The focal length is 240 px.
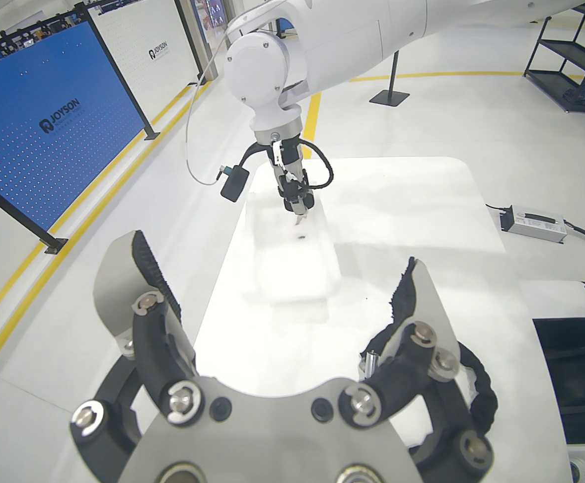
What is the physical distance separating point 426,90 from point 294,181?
2.80 meters

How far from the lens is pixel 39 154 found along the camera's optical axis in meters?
1.42

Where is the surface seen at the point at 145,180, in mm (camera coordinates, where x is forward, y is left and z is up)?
(1976, 1289, 541)

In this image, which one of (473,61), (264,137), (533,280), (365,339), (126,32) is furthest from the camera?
(473,61)

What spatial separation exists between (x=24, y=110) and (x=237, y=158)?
147.2 centimetres

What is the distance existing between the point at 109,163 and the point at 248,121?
1387 millimetres

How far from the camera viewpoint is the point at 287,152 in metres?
0.36

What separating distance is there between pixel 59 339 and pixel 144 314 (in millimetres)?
1658

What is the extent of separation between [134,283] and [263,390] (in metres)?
0.38

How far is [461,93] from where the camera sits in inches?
89.99

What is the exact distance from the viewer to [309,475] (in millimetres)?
50

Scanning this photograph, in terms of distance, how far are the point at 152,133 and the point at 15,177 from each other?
1409mm

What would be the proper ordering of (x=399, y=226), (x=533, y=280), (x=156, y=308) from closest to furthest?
(x=156, y=308) → (x=399, y=226) → (x=533, y=280)

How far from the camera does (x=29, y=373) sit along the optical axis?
1005mm

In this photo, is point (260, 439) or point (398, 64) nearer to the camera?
point (260, 439)

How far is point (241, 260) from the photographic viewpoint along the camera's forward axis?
0.55m

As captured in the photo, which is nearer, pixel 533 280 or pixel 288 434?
pixel 288 434

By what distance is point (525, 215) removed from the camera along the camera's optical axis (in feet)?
3.91

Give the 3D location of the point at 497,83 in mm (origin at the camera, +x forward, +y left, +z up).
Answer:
(2346, -2074, 1586)

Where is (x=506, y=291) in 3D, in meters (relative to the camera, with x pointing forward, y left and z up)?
(0.443, -0.395, -0.092)

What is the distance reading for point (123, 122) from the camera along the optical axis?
83.13 inches

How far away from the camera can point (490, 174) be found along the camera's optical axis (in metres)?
1.57
